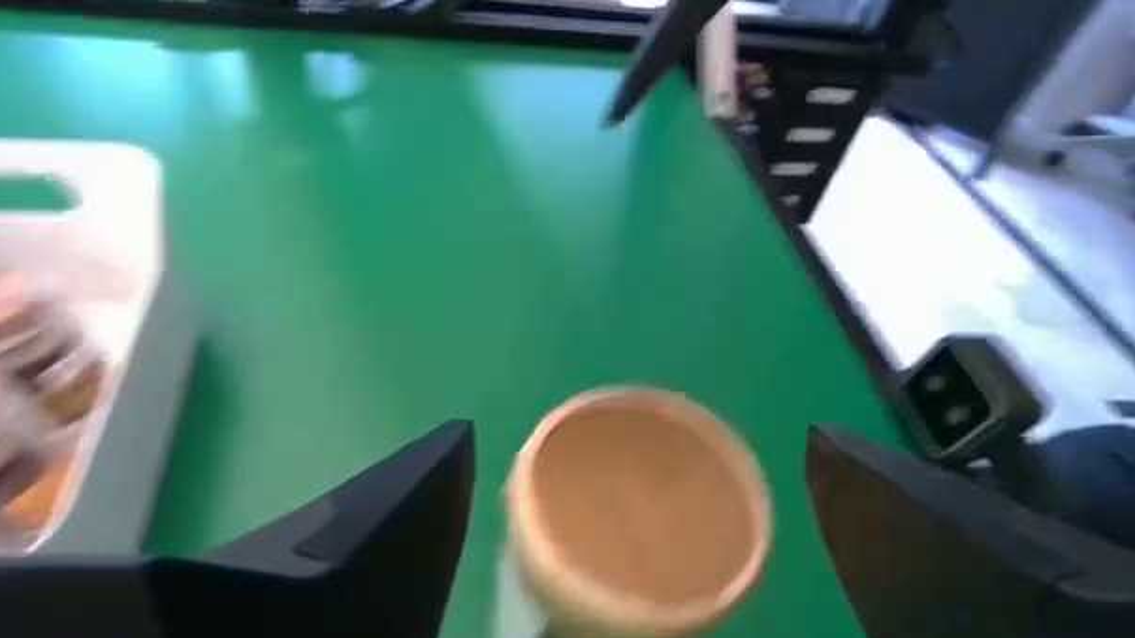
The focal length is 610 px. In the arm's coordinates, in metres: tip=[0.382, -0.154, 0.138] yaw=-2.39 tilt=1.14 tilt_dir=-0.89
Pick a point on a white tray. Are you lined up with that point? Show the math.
White tray: pixel (89, 251)
Going straight down, the gripper lands: below the picture
Gap right in the picture ≈ -0.209 m
Gap up in the picture ≈ 0.150 m
Picture right, in the arm's axes = (cos(yaw), sin(yaw)) = (cos(-2.39), sin(-2.39)) = (-0.731, -0.683)
Picture up, in the arm's axes = (-sin(yaw), cos(yaw)) = (0.683, -0.731)
Move = gap right · picture right + gap up · picture up = -0.209 · (-0.731, -0.683) + 0.150 · (0.683, -0.731) = (0.255, 0.033) m
Target = tip + move = (0.382, -0.154) + (0.255, 0.033) = (0.637, -0.121) m
Length of the move = √(0.255² + 0.033²) = 0.257 m
Lined up (within 0.02 m)? 0.257 ≥ 0.02, so no
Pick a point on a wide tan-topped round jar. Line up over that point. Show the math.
Wide tan-topped round jar: pixel (654, 458)
Going straight down, the gripper lands: below the picture
Gap right in the picture ≈ 0.016 m
Gap up in the picture ≈ 0.025 m
Picture right, in the arm's axes = (cos(yaw), sin(yaw)) = (cos(-2.39), sin(-2.39)) = (-0.731, -0.683)
Picture up, in the arm's axes = (-sin(yaw), cos(yaw)) = (0.683, -0.731)
Move = gap right · picture right + gap up · picture up = 0.016 · (-0.731, -0.683) + 0.025 · (0.683, -0.731) = (0.005, -0.029) m
Target = tip + move = (0.382, -0.154) + (0.005, -0.029) = (0.387, -0.183) m
Length of the move = √(0.005² + (-0.029)²) = 0.029 m
Already lined up (within 0.02 m)? 0.029 ≥ 0.02, so no
